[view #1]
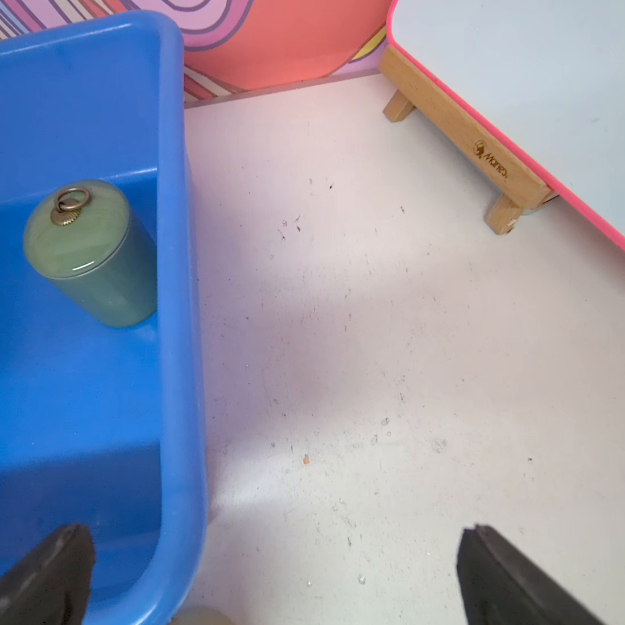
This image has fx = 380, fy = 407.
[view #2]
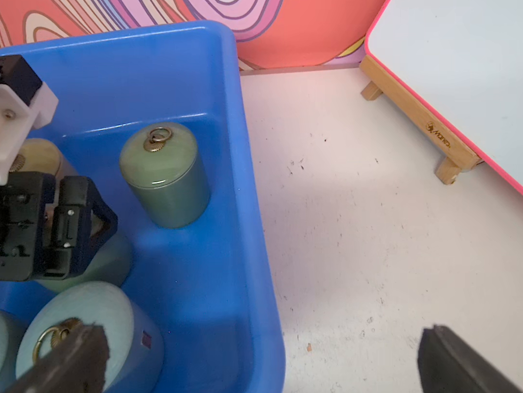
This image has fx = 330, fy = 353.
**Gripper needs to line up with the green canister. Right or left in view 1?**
left

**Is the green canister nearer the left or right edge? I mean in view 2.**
left

